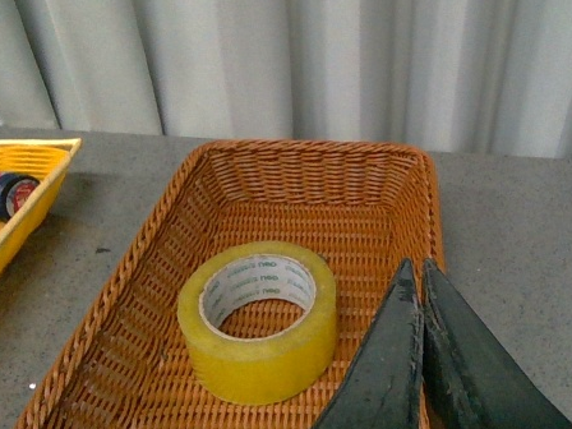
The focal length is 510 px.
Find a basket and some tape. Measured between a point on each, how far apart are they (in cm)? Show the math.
Basket: pixel (121, 392), depth ≈ 33.6 cm
Tape: pixel (247, 370), depth ≈ 31.9 cm
Gap across the image ≈ 9.1 cm
Depth gap = 33.6 - 31.9 = 1.7 cm
Distance = √(gap across the image² + depth gap²) = √(9.1² + 1.7²) = 9.3 cm
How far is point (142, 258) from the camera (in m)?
0.39
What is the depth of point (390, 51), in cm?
62.2
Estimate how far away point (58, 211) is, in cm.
53.9
